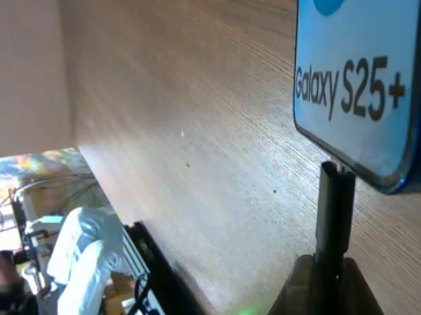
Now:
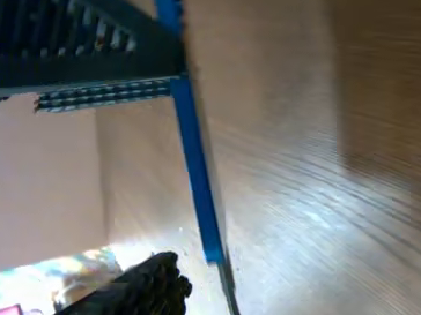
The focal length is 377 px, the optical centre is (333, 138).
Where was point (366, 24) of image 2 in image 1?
out of view
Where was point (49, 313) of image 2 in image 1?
[6, 210]
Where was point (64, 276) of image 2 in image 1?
[21, 175]
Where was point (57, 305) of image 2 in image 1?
[15, 202]
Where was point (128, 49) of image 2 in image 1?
out of view
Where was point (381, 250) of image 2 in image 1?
out of view
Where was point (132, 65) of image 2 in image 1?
moved
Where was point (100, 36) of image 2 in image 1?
out of view
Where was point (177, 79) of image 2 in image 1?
moved
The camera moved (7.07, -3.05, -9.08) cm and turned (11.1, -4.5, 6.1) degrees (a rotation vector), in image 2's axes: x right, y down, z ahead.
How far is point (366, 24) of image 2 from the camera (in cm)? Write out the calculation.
Same point in image 1: out of view, so can't triangulate
Estimated depth: about 18.8 cm
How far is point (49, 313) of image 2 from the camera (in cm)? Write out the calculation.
Same point in image 1: (6, 210)
Lens distortion: small
Without the rotation = (6, 210) rotated by (-11.1, 4.5, -6.1) degrees = (49, 316)
Parallax in y = 316 - 313 = 3 px, too small to triangulate
Estimated depth: about 211.8 cm
